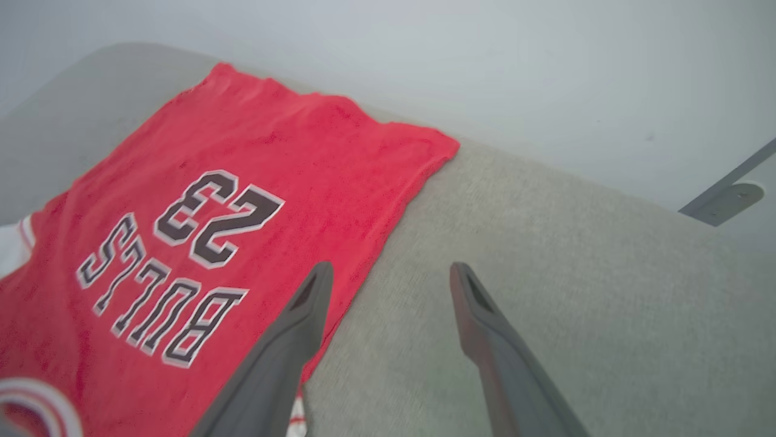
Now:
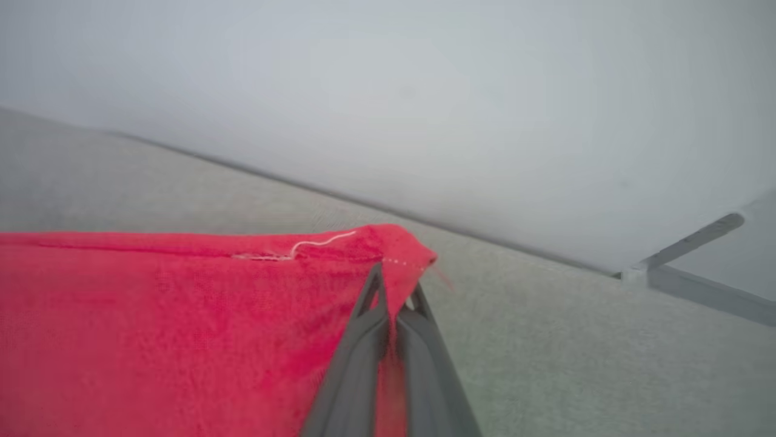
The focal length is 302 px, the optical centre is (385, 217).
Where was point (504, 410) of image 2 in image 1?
[571, 244]
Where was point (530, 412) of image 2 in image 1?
[592, 248]
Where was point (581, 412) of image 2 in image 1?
[632, 258]
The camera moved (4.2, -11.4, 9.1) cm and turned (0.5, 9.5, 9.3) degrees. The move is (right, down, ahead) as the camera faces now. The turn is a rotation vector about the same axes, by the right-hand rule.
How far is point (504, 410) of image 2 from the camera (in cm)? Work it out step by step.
In image 1: (571, 244)
Lens distortion: small
With the camera's turn undone = (571, 244) rotated by (-0.5, -9.5, -9.3) degrees = (510, 220)
Disparity in y = 220 - 410 = -190 px
Pixels from centre = 220 - 217 = 3 px
Depth = (focal length · move down - pixels from centre · move ahead) / disparity = (302 · (-11.4) - 3 · 9.1) / (-190) = (-3442.8 - 27.3) / (-190) = -3470.1 / (-190) = 18.3 cm
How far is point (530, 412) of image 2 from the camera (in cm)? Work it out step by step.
In image 1: (592, 248)
Lens distortion: small
With the camera's turn undone = (592, 248) rotated by (-0.5, -9.5, -9.3) degrees = (528, 221)
Disparity in y = 221 - 412 = -191 px
Pixels from centre = 221 - 217 = 4 px
Depth = (focal length · move down - pixels from centre · move ahead) / disparity = (302 · (-11.4) - 4 · 9.1) / (-191) = (-3442.8 - 36.4) / (-191) = -3479.2 / (-191) = 18.2 cm
